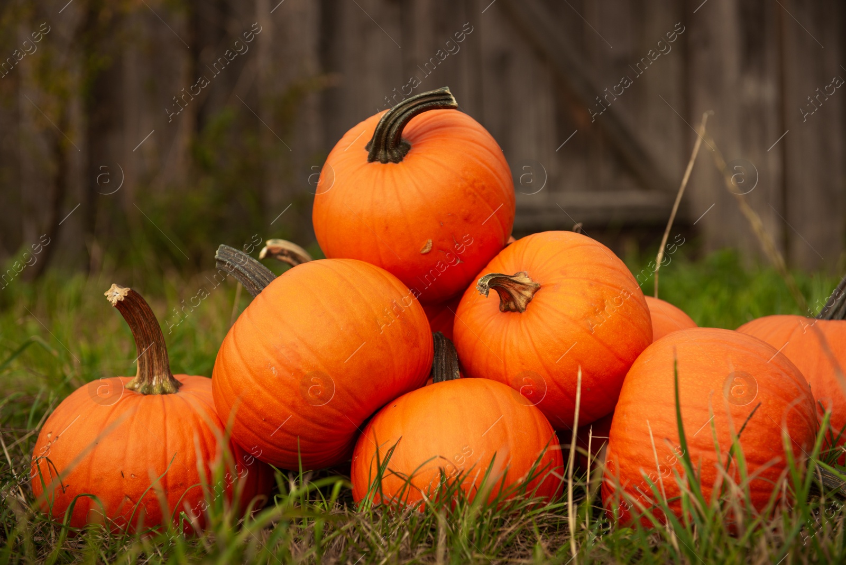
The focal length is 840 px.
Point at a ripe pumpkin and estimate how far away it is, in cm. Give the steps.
Location: (141, 443)
Edge pixels: (40, 433), (270, 468)
Size in pixels = sqrt((270 - 40)**2 + (468 - 433)**2) = 233 px
True size ~ 20.7 cm
Distance from the camera = focal length * true size / size in pixels = 840 * 20.7 / 233 = 74.6 cm
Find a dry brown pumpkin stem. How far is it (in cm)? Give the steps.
Location: (145, 343)
Edge pixels: (125, 286), (163, 393)
Size in pixels = sqrt((163 - 125)**2 + (393 - 286)**2) = 114 px
True size ~ 10.6 cm
Distance from the camera = focal length * true size / size in pixels = 840 * 10.6 / 114 = 78.1 cm
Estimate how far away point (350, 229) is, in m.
0.797
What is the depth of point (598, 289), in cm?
72.3
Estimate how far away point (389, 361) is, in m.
0.719
